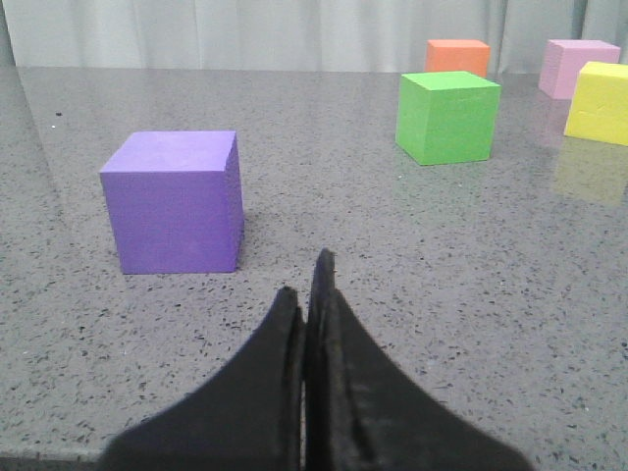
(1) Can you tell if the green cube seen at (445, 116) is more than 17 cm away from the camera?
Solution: yes
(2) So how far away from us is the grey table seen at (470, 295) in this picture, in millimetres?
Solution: 241 mm or so.
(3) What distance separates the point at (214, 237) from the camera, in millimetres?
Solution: Approximately 248 mm.
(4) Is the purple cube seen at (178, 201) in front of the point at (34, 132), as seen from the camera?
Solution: yes
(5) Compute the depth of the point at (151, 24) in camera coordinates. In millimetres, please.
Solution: Maybe 711 mm.
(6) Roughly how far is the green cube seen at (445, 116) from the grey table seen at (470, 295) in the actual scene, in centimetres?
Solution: It comes to 18.2 cm.
